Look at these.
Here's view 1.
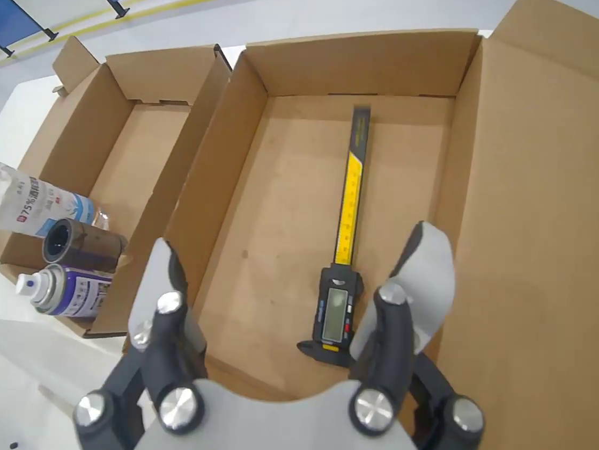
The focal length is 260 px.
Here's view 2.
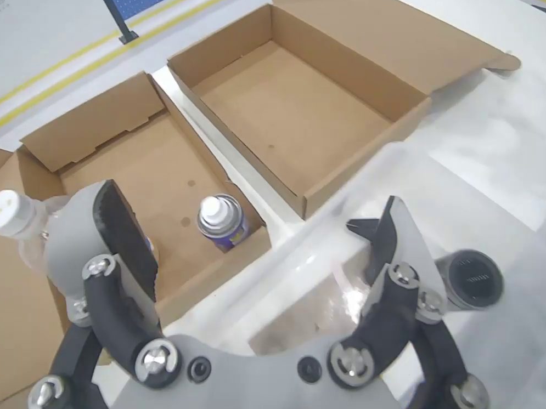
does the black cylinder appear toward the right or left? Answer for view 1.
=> Left
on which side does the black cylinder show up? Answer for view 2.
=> Right
